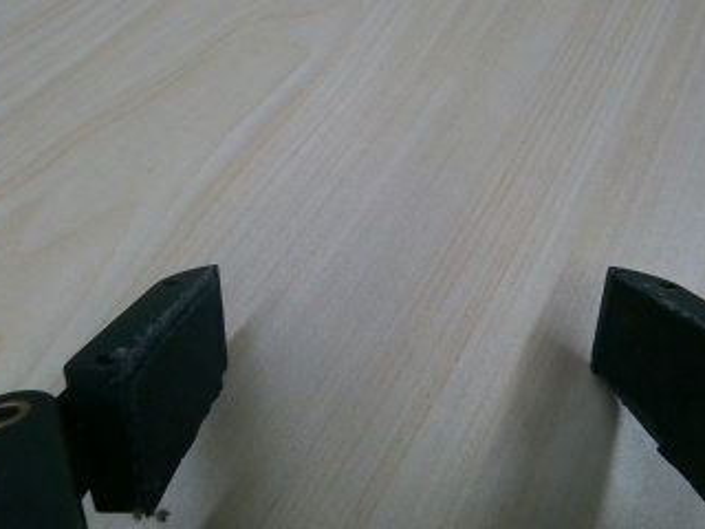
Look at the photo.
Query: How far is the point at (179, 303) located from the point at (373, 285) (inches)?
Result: 1.9 inches
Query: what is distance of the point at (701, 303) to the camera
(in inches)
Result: 2.9 inches
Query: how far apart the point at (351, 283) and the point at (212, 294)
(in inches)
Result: 1.5 inches
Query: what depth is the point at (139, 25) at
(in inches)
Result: 6.3 inches
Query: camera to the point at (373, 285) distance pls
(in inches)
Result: 4.5 inches
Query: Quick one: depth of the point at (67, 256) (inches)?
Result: 4.7 inches
